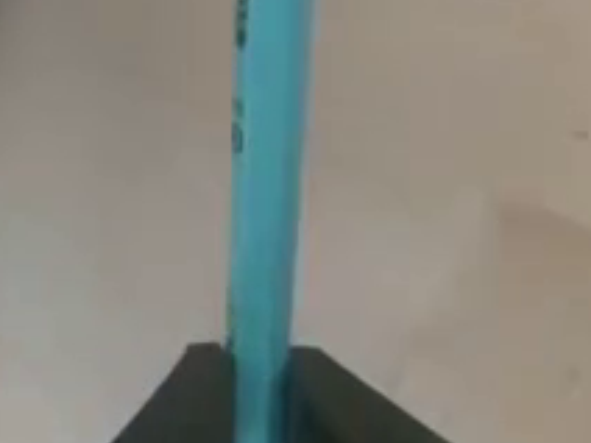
[request] How far from the camera would you say the surface at [492, 23] is (centimetres)? No need to be exact.
[reply] 13 centimeters
[request] Please compare the surface at [383, 424] and the surface at [308, 321] and say which is nearer to the camera.
[reply] the surface at [383, 424]
[request] Measured from the camera, is the surface at [363, 176] farther than the surface at [321, 369]? Write 1 for yes and 0 for no.
[reply] 1
[request] Depth of the surface at [444, 174] from the viewer (centimetres)? No need to be exact.
[reply] 14 centimeters
